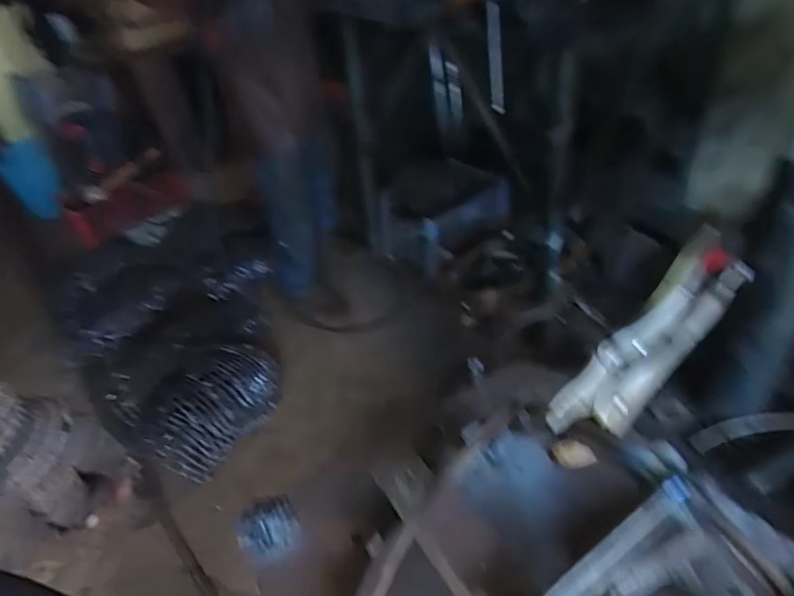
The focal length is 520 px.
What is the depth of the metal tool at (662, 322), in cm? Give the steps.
Edge pixels: (721, 235), (553, 433)
Actual size parallel to the image plane: about 15.1 cm
Size in pixels = sqrt((721 - 553)^2 + (433 - 235)^2) = 260 px
Depth = focal length * actual size / size in pixels = 520 * 15.1 / 260 = 30.2 cm
